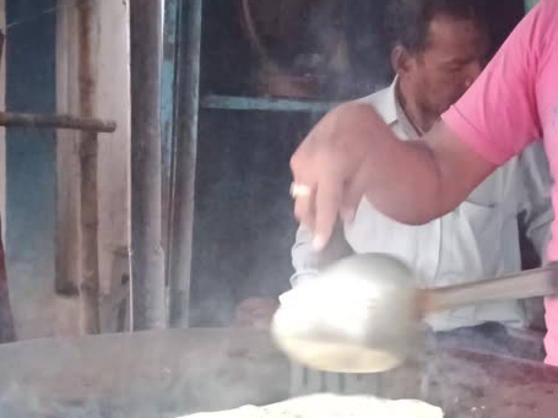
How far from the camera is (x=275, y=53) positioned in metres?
2.90

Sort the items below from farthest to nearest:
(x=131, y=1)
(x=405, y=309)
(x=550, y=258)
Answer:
1. (x=131, y=1)
2. (x=550, y=258)
3. (x=405, y=309)

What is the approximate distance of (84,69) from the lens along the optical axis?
2.93m

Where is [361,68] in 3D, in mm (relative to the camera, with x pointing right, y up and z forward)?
(269, 462, 3041)

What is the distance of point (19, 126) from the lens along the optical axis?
277cm

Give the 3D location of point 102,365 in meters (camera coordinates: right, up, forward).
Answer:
(-0.28, -0.25, 1.45)

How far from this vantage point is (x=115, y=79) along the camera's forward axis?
3.05m

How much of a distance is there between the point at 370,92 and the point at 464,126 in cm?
155

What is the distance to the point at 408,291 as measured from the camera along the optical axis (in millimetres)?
1194

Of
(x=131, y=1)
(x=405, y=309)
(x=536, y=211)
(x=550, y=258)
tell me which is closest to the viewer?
(x=405, y=309)

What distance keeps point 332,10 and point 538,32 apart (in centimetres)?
148

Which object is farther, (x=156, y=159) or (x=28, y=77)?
(x=28, y=77)

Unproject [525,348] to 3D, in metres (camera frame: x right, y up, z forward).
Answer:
(0.74, -0.42, 2.80)

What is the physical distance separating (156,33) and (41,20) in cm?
80

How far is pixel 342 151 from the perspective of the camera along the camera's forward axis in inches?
54.1

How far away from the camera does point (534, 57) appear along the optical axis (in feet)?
4.91

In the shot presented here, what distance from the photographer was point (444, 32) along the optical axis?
2.76 metres

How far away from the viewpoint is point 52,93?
3.08 meters

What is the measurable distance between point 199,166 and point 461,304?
6.22ft

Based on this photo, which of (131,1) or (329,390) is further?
(131,1)

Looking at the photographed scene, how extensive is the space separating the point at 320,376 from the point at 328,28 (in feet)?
5.48

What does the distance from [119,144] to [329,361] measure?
6.59 ft
